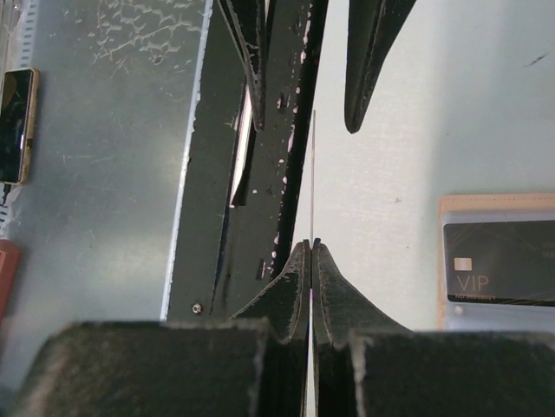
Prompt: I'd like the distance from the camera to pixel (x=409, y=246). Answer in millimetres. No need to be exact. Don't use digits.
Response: Two hundred seventy-three millimetres.

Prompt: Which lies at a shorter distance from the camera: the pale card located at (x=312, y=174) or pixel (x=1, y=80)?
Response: The pale card located at (x=312, y=174).

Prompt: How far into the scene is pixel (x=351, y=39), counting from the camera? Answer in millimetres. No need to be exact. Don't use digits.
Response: One hundred seventy-one millimetres.

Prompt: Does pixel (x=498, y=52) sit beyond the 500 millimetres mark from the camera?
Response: No.

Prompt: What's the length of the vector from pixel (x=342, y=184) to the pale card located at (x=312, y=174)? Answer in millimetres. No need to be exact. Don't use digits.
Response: Thirty millimetres.

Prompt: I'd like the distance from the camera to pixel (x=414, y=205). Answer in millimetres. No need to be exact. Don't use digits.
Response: Two hundred seventy-four millimetres.

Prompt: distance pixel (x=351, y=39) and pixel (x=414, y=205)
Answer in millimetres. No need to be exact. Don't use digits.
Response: One hundred forty-five millimetres.

